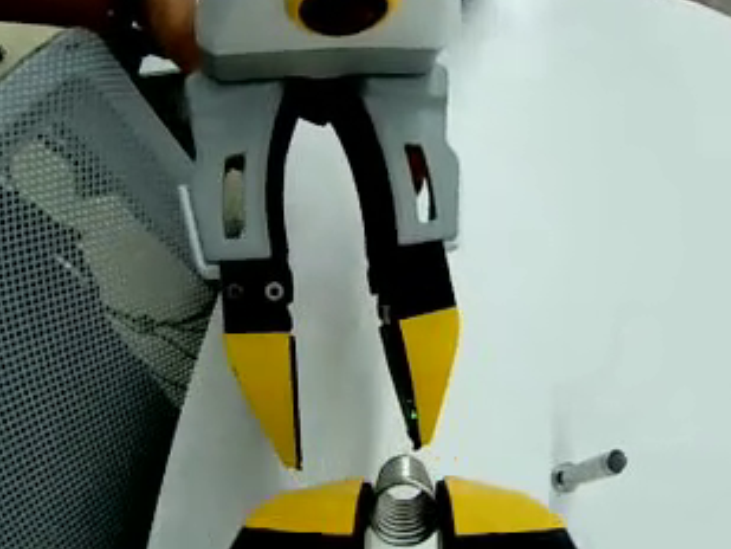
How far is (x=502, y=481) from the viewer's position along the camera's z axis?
0.769 ft

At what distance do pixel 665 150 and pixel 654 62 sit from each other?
140 mm

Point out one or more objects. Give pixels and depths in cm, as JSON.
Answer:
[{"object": "spring", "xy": [403, 481], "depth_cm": 11.3}]

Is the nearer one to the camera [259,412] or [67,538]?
[259,412]

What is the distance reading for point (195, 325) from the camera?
11.73 inches

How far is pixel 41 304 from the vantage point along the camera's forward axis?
204 millimetres

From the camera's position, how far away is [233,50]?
12.7 cm

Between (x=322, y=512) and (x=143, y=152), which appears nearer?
(x=322, y=512)

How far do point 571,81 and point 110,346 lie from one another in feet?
1.346

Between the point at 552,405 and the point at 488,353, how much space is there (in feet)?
0.154

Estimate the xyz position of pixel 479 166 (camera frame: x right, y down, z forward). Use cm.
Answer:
(7.9, -7.5, 33.7)

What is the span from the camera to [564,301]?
0.287 metres

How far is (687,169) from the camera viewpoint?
1.140 ft

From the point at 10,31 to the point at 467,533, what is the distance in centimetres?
262.5

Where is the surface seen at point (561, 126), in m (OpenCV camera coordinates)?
(0.155, -0.117, 0.362)

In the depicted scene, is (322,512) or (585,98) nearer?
(322,512)

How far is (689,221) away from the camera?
321 mm

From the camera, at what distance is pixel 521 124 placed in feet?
1.186
